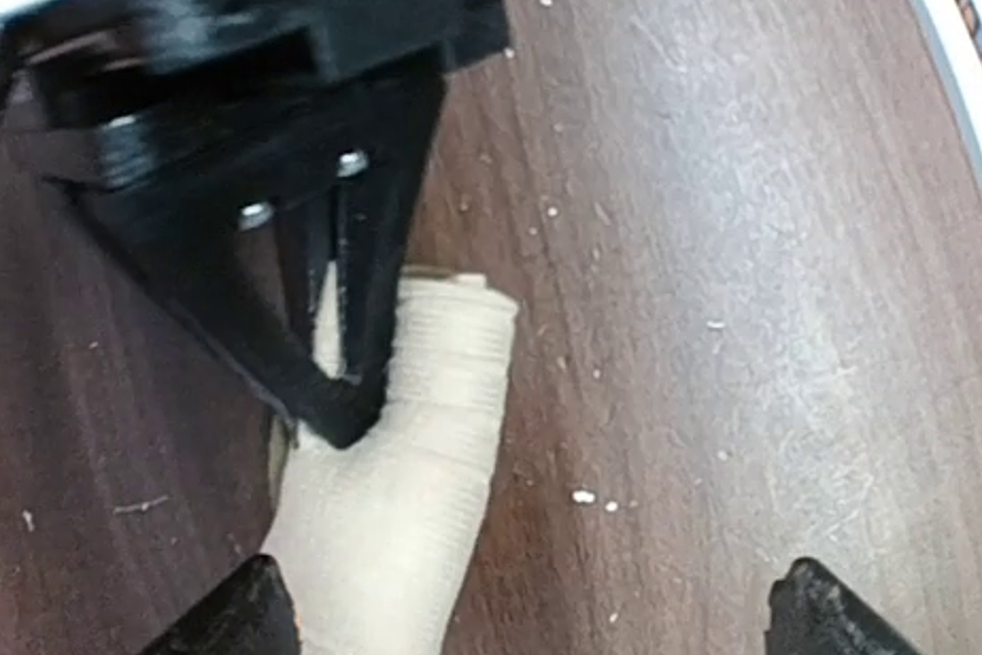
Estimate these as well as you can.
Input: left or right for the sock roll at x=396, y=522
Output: Should be left.
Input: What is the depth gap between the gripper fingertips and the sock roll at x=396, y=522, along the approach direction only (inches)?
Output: The sock roll at x=396, y=522 is 1.3 inches ahead.
